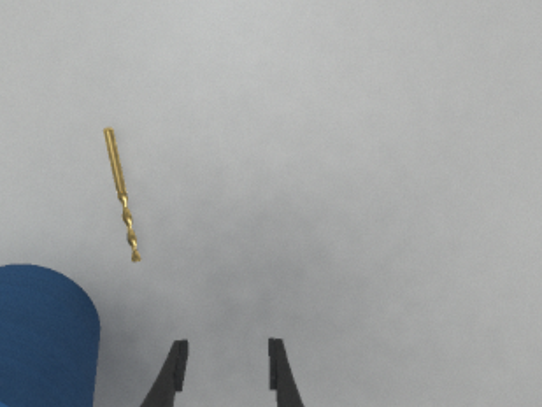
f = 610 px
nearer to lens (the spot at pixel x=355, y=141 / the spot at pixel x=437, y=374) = spot at pixel x=355, y=141
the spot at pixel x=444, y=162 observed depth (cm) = 24.0
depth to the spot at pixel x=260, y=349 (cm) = 27.5
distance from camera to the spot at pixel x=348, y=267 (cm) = 25.9
